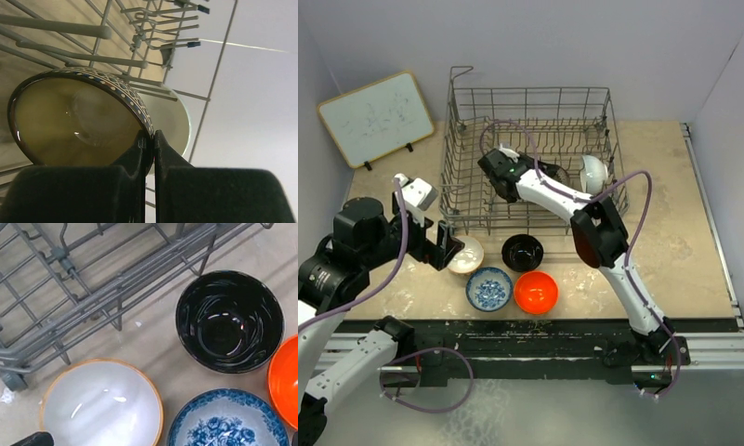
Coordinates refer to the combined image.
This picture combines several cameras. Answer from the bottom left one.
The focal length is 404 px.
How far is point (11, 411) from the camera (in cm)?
41.2
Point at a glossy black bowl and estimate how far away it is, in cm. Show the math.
Position in the image: (230, 320)
Edges: (175, 322), (283, 322)
Apparent span = 283 - 175 = 108 px
Actual span: about 11.3 cm
Distance = focal length * actual span / apparent span = 404 * 11.3 / 108 = 42.3 cm
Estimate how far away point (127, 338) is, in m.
0.449
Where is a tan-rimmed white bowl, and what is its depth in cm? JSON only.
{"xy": [103, 416], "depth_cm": 41.0}
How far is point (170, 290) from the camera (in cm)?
47.2
